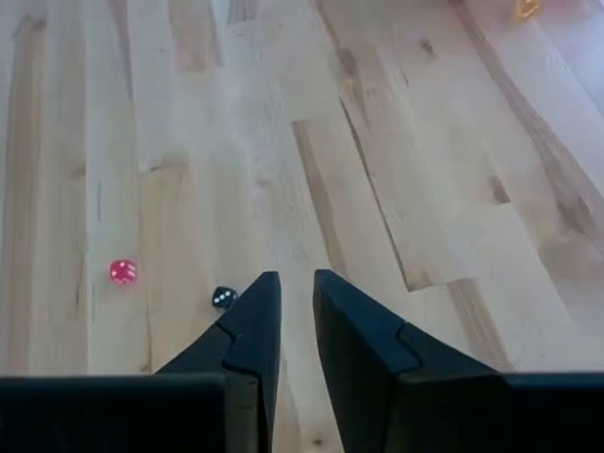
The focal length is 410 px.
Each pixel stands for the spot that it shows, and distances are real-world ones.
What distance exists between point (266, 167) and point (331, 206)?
2.40 inches

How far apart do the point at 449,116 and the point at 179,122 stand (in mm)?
219

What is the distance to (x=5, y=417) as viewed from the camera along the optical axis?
1.34 inches

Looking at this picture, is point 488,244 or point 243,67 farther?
point 243,67

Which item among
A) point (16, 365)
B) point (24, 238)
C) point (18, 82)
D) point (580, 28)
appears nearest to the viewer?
point (16, 365)

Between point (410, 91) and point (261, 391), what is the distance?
0.323 metres

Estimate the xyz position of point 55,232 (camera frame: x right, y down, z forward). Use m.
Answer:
(-0.196, 0.005, 0.309)

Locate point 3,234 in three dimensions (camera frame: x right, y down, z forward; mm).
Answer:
(-243, 7, 311)

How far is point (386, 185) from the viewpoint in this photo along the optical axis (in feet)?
1.007

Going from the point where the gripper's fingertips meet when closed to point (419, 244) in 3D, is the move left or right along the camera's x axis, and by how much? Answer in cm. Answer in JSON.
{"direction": "right", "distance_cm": 7.9}

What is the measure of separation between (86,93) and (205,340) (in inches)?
14.90

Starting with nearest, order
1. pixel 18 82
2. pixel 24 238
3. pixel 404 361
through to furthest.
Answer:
pixel 404 361
pixel 24 238
pixel 18 82

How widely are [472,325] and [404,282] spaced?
0.155 ft

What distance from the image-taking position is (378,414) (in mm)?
65

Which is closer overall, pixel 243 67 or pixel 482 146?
pixel 482 146

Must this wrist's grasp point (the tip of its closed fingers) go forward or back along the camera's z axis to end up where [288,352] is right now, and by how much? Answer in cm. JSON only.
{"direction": "forward", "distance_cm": 15.5}

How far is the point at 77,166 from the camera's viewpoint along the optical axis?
333 millimetres

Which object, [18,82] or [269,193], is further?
[18,82]

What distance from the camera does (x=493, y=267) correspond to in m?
0.279

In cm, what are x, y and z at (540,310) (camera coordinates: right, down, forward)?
(14.6, 5.2, 26.6)

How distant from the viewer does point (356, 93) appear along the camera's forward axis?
1.122 ft

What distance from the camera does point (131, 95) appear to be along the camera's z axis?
0.360 m

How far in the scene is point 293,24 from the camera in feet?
1.243

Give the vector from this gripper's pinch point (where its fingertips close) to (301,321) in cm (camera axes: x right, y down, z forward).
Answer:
(-0.1, 4.5, 16.2)

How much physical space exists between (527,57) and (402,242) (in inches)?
7.60

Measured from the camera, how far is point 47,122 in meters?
0.354

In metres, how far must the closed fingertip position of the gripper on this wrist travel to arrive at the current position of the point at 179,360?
0.052
